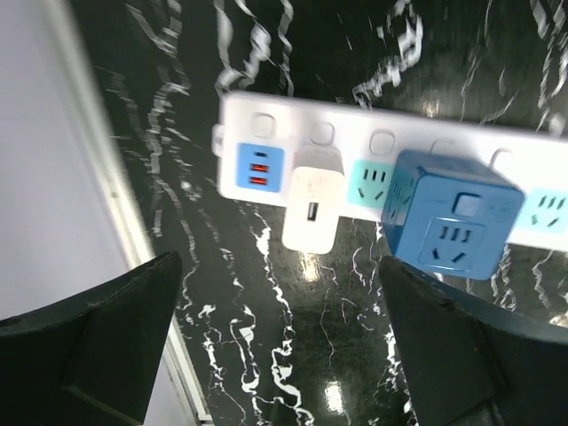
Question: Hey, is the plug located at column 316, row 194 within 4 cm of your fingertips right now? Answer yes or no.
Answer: No

